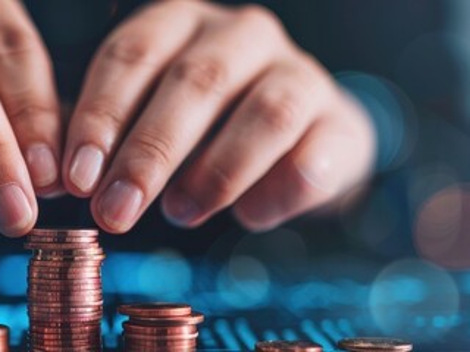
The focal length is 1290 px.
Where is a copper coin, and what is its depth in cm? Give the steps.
Location: (63, 288)
Opposite edges: (28, 288), (100, 286)
Span in the image = √((100 - 28)² + (288 - 286)²) = 72 px
True span ≈ 2.0 cm
Depth = focal length × true span / span in the image = 1290 × 2.0 / 72 = 35.8 cm
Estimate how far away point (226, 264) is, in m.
0.457
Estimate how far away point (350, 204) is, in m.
0.450
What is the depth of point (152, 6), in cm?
42.0
